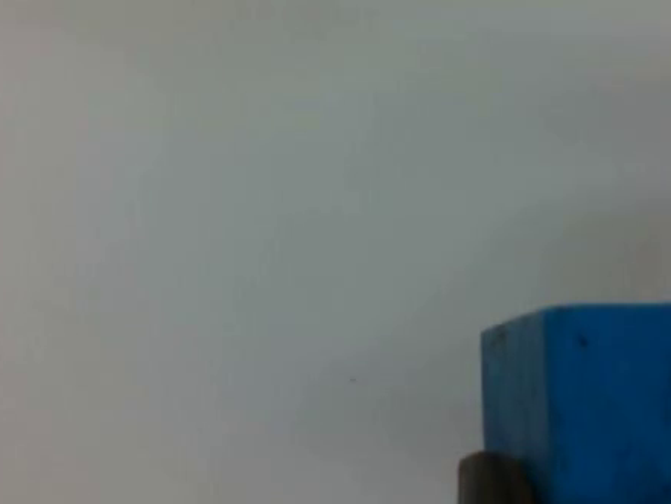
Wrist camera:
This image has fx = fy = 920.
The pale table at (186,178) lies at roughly 24.6 cm from the camera.
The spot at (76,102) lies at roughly 24.6 cm from the camera.
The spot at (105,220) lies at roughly 24.3 cm from the camera.
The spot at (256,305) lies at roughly 24.3 cm from the camera.
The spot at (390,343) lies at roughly 24.4 cm from the camera.
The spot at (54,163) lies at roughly 24.4 cm from the camera.
